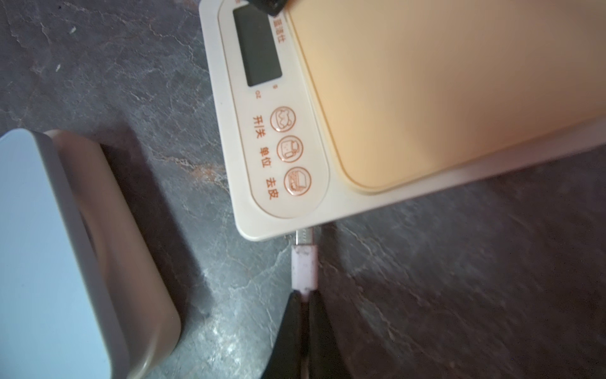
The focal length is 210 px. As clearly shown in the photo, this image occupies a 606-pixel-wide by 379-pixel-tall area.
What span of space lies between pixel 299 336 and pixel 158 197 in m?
0.108

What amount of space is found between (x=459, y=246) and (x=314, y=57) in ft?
0.344

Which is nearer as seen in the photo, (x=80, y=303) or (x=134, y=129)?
(x=80, y=303)

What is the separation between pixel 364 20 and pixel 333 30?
13mm

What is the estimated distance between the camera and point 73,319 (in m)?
0.083

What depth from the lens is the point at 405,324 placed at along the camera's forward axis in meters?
0.098

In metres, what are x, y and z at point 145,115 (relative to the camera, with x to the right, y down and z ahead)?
(-0.099, -0.042, 0.137)

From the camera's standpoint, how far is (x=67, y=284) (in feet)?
0.281

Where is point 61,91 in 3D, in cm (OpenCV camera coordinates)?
(-16.8, -6.2, 14.9)

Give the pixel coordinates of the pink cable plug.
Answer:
[305, 266]

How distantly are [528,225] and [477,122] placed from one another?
0.061 meters

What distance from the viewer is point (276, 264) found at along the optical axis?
11.0 centimetres

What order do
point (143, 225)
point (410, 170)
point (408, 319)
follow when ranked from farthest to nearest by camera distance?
point (143, 225) > point (408, 319) > point (410, 170)

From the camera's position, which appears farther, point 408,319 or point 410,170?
point 408,319

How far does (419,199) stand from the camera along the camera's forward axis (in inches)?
4.19

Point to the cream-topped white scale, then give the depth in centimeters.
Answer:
[442, 82], 8.1 centimeters

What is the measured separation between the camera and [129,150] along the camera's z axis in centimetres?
13.4

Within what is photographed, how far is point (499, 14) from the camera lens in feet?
0.268

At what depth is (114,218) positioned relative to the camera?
11.0 cm
